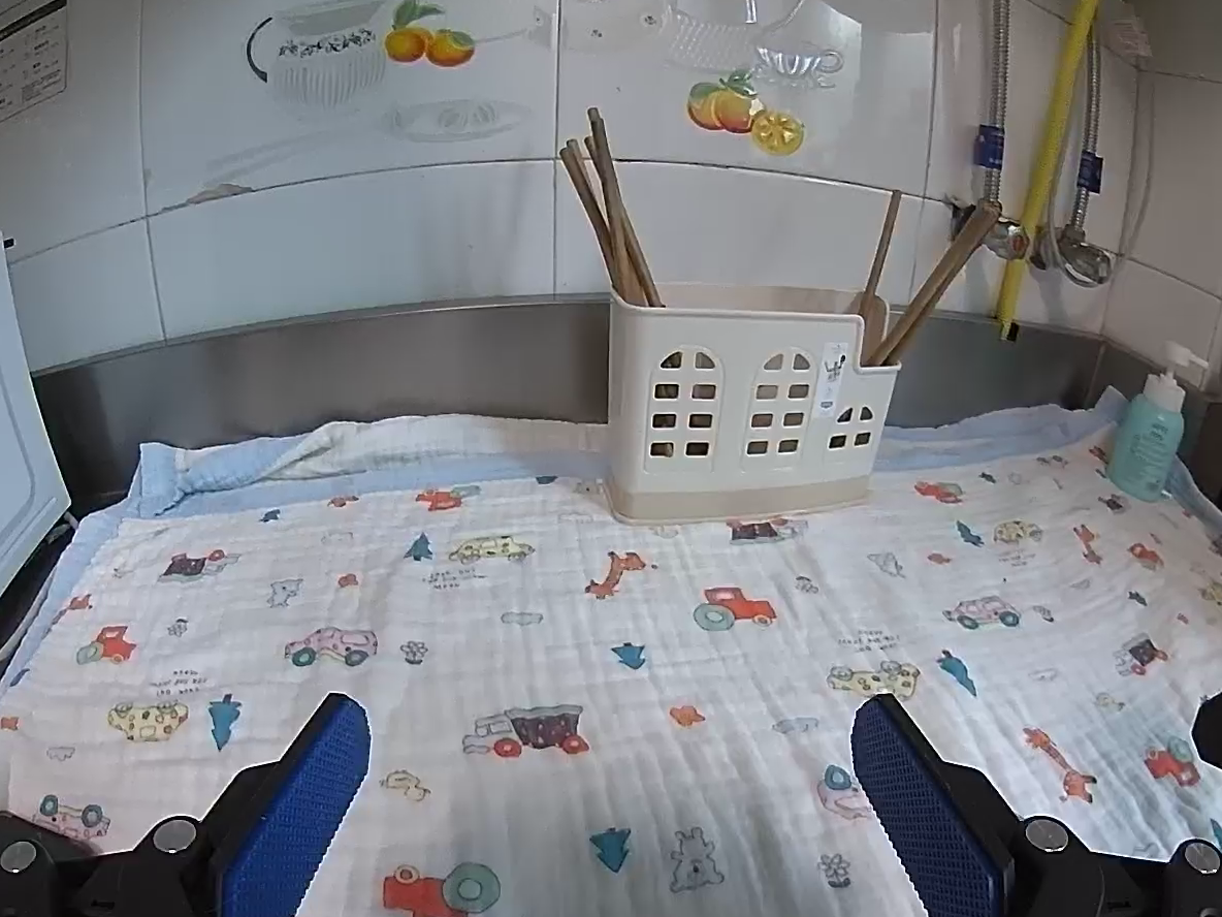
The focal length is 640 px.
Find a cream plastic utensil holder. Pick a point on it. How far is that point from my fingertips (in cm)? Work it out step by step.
Where the fingertips would meet: at (609, 690), depth ≈ 13.1 cm
Cream plastic utensil holder: at (743, 399), depth ≈ 37.1 cm
Ahead = object depth - fingertip depth = 37.1 - 13.1 = 24.0 cm
Right of the fingertips ≈ 8.0 cm
Down from the fingertips ≈ -11.0 cm
Straight-line distance = sqrt(ahead^2 + right^2 + down^2) = sqrt(24.0^2 + 8.0^2 + (-11.0)^2) = 27.6 cm
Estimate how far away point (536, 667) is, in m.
0.30
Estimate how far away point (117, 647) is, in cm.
28.4
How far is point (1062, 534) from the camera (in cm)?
41.2
